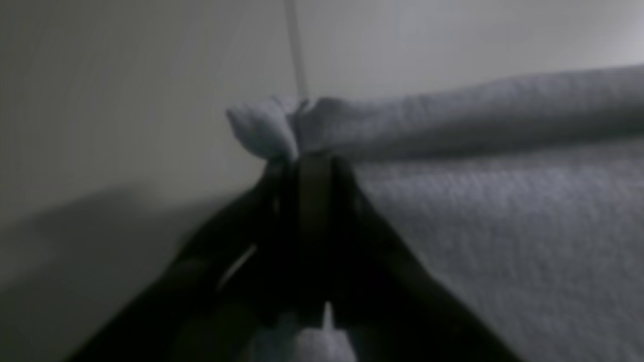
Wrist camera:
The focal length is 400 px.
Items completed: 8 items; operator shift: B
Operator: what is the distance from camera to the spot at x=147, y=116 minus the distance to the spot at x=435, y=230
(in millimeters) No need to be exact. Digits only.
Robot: 21
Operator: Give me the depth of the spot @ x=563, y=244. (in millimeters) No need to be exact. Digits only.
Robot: 136
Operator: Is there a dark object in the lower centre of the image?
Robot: Yes, a dark object is visible in the lower centre of the image.
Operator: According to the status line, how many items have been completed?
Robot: 8 items
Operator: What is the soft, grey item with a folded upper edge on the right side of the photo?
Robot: It appears to be a piece of grey fabric, possibly a garment or a towel.
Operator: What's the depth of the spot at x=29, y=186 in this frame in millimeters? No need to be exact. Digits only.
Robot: 145
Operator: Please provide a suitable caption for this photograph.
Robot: A dimly lit close-up shows a dark gripper in front of folded grey material against a pale surface.
